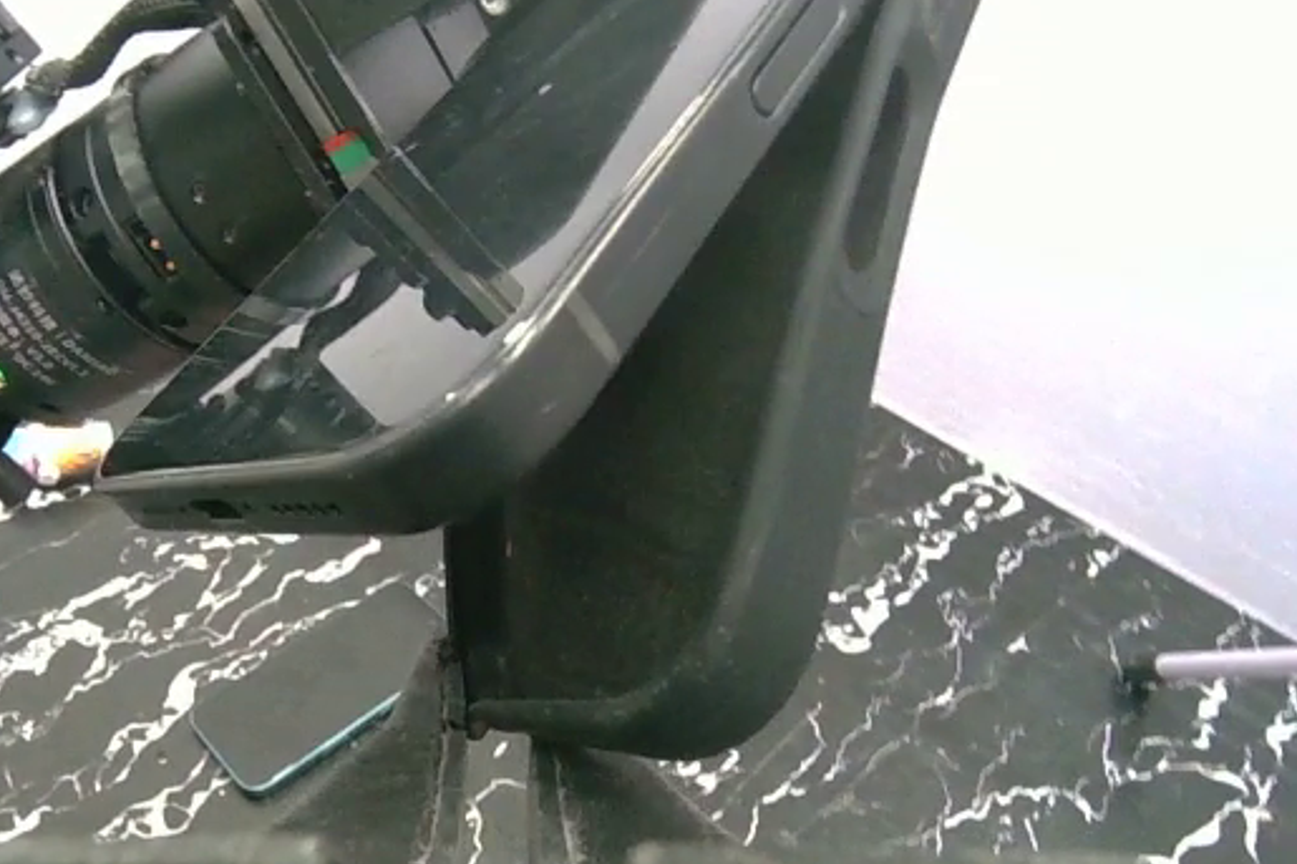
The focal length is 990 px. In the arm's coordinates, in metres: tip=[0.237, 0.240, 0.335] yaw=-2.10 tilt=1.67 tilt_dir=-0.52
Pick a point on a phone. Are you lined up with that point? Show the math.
Phone: pixel (278, 719)
Where the gripper would land if lowered straight down: below the picture
Gap right in the picture ≈ -0.129 m
Gap up in the picture ≈ 0.221 m
Picture right, in the arm's axes = (cos(yaw), sin(yaw)) = (cos(-2.10), sin(-2.10)) = (-0.505, -0.863)
Picture up, in the arm's axes = (-sin(yaw), cos(yaw)) = (0.863, -0.505)
Move = gap right * picture right + gap up * picture up = -0.129 * (-0.505, -0.863) + 0.221 * (0.863, -0.505) = (0.256, 0.000) m
Goal = tip + move = (0.237, 0.240) + (0.256, 0.000) = (0.493, 0.240) m
Length of the move = sqrt(0.256^2 + 0.000^2) = 0.256 m
Lined up (within 0.02 m)? 0.256 >= 0.02, so no
